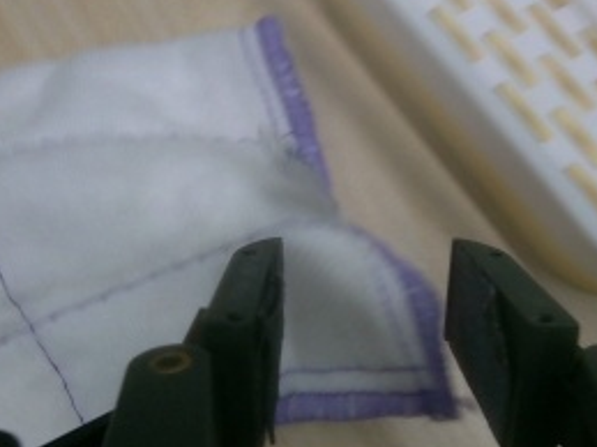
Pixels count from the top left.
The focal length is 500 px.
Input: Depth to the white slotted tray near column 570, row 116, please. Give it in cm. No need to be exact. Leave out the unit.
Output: 15
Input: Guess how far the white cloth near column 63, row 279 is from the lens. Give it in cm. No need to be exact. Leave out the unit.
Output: 12
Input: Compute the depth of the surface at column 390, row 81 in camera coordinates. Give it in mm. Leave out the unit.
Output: 160
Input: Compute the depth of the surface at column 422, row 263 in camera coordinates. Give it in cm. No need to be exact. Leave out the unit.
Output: 14
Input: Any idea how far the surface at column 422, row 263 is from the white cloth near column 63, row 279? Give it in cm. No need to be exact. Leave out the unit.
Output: 10
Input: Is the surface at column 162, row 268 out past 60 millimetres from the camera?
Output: Yes
